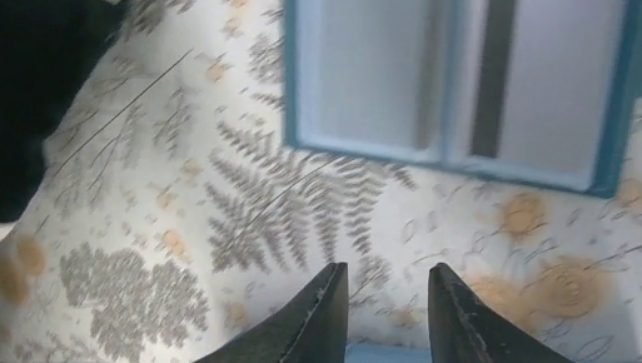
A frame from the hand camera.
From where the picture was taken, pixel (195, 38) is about 11.7 inches away.
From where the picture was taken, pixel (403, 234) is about 10.4 inches away.
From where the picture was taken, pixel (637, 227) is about 8.2 inches away.
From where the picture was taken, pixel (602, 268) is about 8.6 inches away.
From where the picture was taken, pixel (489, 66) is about 8.5 inches away.
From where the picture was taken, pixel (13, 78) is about 10.3 inches away.
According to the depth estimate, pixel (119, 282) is 14.8 inches from the camera.
